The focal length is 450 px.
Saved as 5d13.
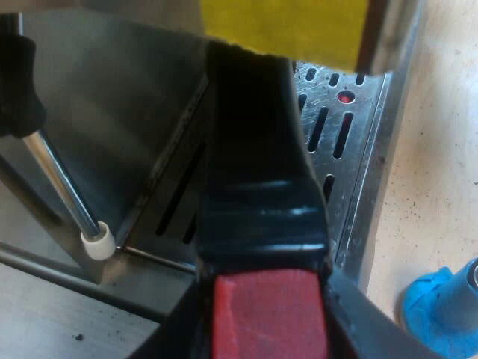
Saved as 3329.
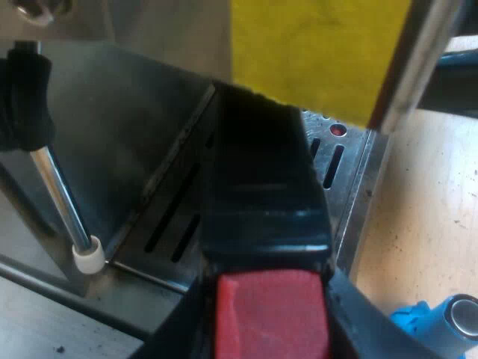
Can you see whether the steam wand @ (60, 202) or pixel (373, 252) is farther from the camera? pixel (373, 252)
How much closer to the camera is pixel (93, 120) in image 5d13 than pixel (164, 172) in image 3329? 8.2 centimeters
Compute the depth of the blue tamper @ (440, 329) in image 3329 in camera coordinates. roughly 23.0 centimeters
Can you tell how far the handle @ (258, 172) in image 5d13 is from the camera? roughly 9.6 centimeters
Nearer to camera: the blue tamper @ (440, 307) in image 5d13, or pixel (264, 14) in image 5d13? pixel (264, 14) in image 5d13
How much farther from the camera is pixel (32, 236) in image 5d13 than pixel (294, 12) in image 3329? 15.0 centimeters
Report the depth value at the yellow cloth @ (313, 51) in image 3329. roughly 6.9 centimeters
